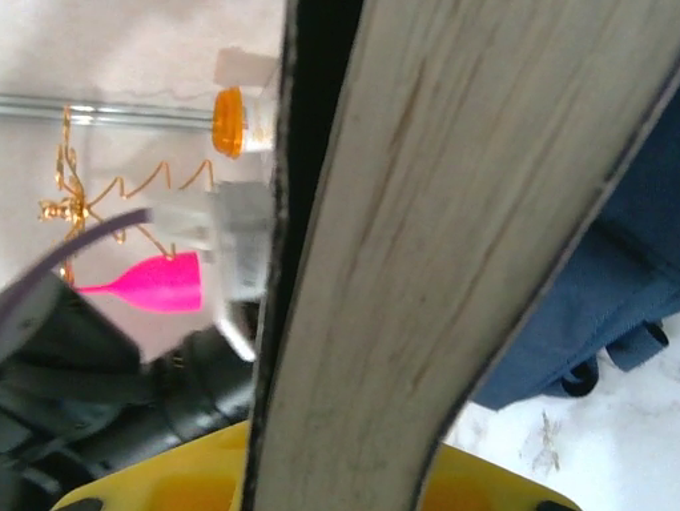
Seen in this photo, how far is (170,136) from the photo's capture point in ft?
3.14

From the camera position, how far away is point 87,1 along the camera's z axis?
63.3 centimetres

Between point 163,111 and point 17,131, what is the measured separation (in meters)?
0.24

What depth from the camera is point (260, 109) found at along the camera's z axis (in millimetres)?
694

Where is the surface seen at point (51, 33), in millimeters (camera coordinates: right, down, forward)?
(-391, -300, 682)

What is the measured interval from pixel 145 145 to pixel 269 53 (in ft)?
0.98

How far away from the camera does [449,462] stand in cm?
7.4

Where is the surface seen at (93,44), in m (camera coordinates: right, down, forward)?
(-0.351, -0.301, 0.722)

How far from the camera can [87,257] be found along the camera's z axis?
0.85m

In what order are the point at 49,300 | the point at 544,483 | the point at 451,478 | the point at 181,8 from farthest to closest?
the point at 181,8 > the point at 544,483 > the point at 49,300 > the point at 451,478

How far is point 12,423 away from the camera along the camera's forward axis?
225 mm

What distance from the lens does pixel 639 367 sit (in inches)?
10.78

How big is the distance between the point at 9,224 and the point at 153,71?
33.7cm

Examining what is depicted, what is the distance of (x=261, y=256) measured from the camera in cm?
22.2

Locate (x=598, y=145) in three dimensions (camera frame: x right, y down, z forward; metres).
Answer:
(0.025, -0.011, 0.051)

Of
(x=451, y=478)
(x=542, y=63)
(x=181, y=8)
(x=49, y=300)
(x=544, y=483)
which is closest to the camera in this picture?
(x=542, y=63)

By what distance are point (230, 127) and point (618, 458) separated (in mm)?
567

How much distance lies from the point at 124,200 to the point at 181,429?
73.2 centimetres

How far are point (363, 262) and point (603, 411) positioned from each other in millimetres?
291

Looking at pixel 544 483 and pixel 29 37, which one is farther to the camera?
pixel 29 37

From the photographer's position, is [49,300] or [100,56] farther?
[100,56]

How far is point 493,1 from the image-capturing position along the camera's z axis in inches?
1.88

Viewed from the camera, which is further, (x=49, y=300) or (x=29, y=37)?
(x=29, y=37)
